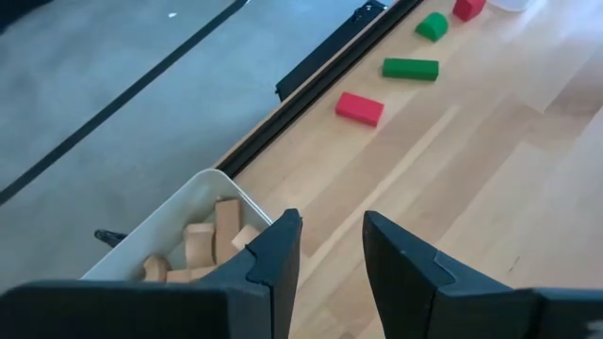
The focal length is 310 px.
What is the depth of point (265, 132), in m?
0.417
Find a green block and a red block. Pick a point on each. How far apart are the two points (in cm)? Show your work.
Green block: pixel (405, 69), depth ~ 42.9 cm
Red block: pixel (356, 107), depth ~ 41.4 cm
Offset across the image ~ 9.2 cm
Depth offset = 42.9 - 41.4 = 1.5 cm
Total distance = sqrt(offset across the image**2 + depth offset**2) = sqrt(9.2**2 + 1.5**2) = 9.3 cm
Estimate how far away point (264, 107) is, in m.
1.447
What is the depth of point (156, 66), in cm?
164.4
